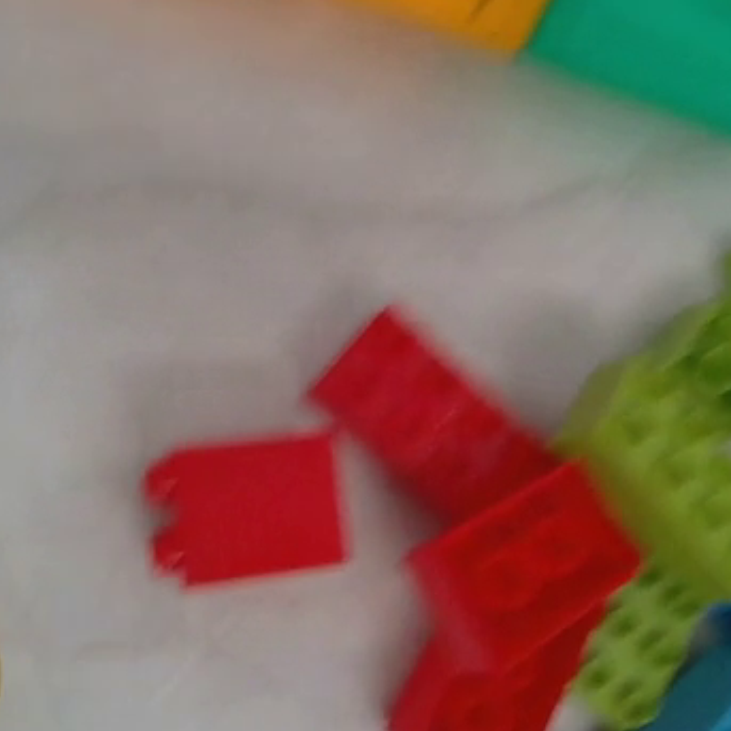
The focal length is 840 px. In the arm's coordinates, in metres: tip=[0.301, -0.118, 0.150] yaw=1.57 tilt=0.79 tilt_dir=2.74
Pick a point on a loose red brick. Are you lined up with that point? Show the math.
Loose red brick: at (248, 508)
Going straight down, the gripper lands at: (212, 594)
Error right in the picture ≈ 0.006 m
Error up in the picture ≈ 0.019 m
Picture right, in the arm's axes = (cos(yaw), sin(yaw)) = (cos(1.57), sin(1.57)) = (0.001, 1.000)
Picture up, in the arm's axes = (-sin(yaw), cos(yaw)) = (-1.000, 0.001)
Move = error right × picture right + error up × picture up = 0.006 × (0.001, 1.000) + 0.019 × (-1.000, 0.001) = (-0.019, 0.006) m
Target = tip + move = (0.301, -0.118) + (-0.019, 0.006) = (0.282, -0.112) m
Length of the move = √((-0.019)² + 0.006²) = 0.01992 m
Lined up (within 0.02 m)? 0.01992 < 0.02, so yes
